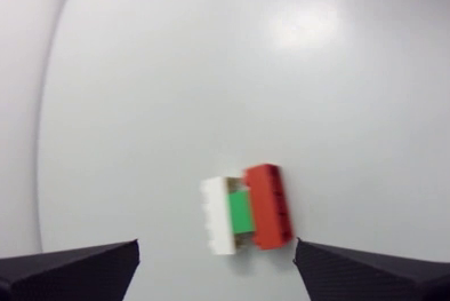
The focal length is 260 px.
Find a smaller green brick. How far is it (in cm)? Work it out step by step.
Location: (241, 212)
Opposite edges: (237, 191), (244, 233)
Size in the image = sqrt((244 - 237)**2 + (233 - 191)**2) = 43 px
True size ~ 3.3 cm
Distance = focal length * true size / size in the image = 260 * 3.3 / 43 = 20.0 cm
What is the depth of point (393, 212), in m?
0.162
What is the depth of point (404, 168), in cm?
15.8
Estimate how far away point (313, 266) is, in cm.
9.5
